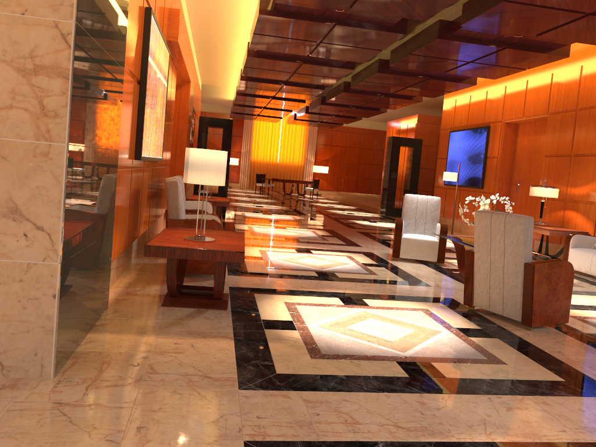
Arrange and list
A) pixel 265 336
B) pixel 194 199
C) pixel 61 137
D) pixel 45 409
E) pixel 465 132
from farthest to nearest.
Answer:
pixel 465 132
pixel 194 199
pixel 265 336
pixel 61 137
pixel 45 409

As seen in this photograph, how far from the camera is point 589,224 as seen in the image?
27.9 feet

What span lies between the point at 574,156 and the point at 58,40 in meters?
8.82

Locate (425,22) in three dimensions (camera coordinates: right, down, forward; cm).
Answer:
(241, -340, 972)

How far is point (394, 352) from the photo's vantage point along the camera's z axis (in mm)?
3501

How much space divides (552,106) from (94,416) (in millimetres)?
9740

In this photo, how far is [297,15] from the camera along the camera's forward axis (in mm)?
7262

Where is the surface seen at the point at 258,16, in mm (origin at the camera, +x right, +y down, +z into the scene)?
(-563, -2630, 7281)

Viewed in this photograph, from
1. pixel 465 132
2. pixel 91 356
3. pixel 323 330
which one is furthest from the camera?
pixel 465 132

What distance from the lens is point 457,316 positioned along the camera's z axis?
4610 mm

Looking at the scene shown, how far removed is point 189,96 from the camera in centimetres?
1026

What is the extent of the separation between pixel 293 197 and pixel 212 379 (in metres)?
19.5

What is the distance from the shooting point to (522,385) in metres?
3.11

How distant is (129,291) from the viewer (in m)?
4.46

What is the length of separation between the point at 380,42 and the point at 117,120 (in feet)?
17.7

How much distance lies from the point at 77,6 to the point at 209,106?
80.2 feet

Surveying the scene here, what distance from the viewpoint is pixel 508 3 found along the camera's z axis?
19.3ft

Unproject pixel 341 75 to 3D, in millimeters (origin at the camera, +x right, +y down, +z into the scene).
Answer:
(946, -2731, 11099)

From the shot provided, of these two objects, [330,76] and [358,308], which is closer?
[358,308]

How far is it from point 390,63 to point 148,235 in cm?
555

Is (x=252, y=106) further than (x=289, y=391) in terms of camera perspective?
Yes

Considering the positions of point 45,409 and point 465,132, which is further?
point 465,132

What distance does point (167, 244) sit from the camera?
3850 mm
